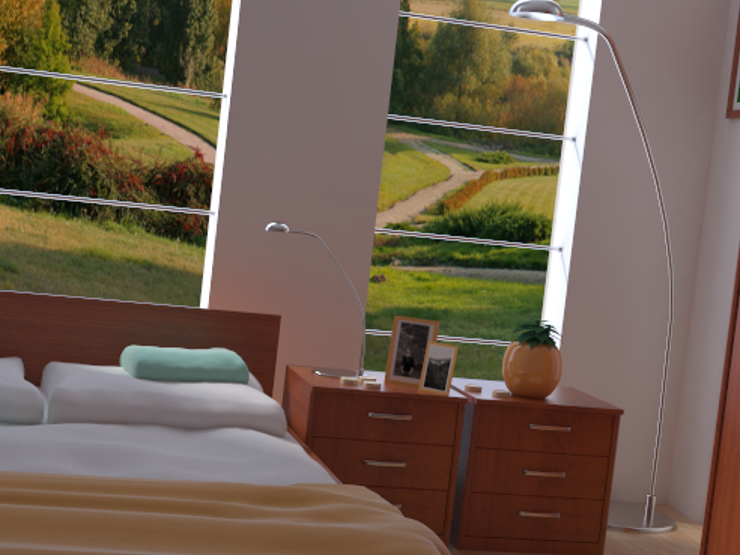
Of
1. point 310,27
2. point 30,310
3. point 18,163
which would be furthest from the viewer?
point 18,163

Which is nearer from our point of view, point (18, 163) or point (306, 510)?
point (306, 510)

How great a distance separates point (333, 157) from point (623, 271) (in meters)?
1.08

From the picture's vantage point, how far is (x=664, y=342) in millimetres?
4590

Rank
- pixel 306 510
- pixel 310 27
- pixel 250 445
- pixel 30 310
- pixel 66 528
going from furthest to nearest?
pixel 310 27, pixel 30 310, pixel 250 445, pixel 306 510, pixel 66 528

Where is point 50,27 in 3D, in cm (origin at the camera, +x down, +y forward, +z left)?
(-113, 599, 145)

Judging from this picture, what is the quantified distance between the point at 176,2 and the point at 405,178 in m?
1.34

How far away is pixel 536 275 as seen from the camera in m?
6.33

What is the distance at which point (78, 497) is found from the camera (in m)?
2.45

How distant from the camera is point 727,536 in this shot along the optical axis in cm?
338

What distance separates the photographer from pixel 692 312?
4.60 metres

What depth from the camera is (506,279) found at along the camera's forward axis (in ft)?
20.8

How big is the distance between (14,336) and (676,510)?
2.28m

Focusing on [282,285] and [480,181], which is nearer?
[282,285]

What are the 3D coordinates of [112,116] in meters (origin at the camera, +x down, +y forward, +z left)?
(-0.74, 6.11, 1.19)

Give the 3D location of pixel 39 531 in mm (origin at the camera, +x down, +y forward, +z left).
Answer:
(431, 2253, 560)

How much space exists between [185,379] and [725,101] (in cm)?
211

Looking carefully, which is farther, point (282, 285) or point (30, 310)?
point (282, 285)

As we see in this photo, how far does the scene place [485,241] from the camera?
449 cm

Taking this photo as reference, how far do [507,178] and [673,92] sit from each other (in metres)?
1.84

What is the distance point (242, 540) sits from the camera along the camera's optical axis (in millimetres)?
2334

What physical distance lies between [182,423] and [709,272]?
6.61ft

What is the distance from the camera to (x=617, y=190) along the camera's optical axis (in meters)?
4.50
